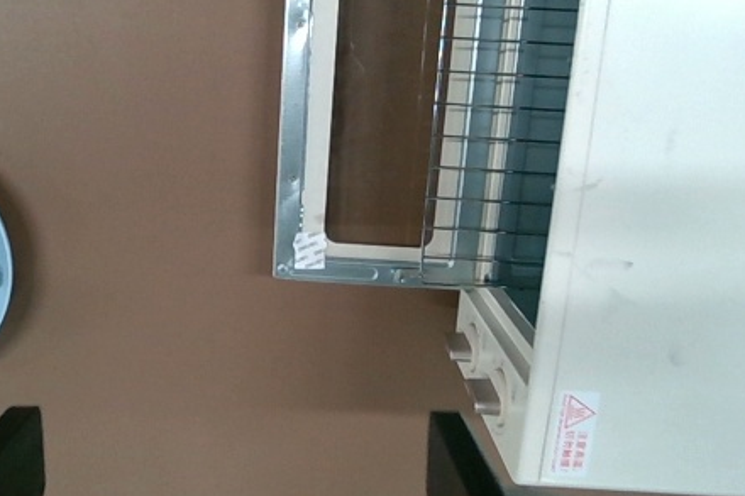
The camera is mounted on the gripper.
Question: How far must the arm move sideways so the gripper is aligned with the boxy white toaster oven at (688, 170)? Round it.
Answer: Right by 0.22 m

Question: What's the approach-axis offset to the boxy white toaster oven at (688, 170) from the fingertips? Round it.
Answer: Approximately 0.19 m

